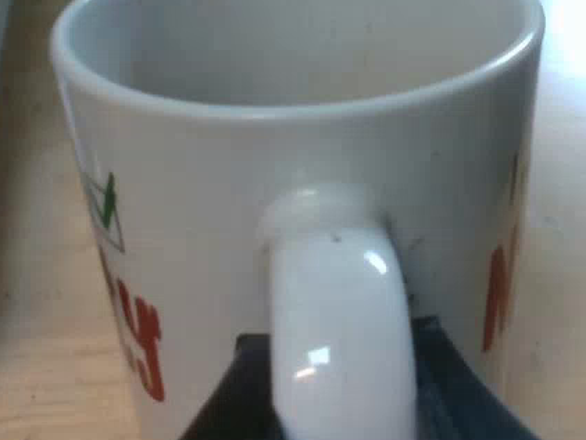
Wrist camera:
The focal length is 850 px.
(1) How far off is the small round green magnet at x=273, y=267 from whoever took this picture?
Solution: I can't answer that: there isn't a small round green magnet in the photo.
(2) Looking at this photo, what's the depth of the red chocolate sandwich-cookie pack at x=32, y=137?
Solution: I'd need a view that shows the red chocolate sandwich-cookie pack, and this one doesn't.
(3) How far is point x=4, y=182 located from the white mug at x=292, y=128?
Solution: approx 20.4 cm
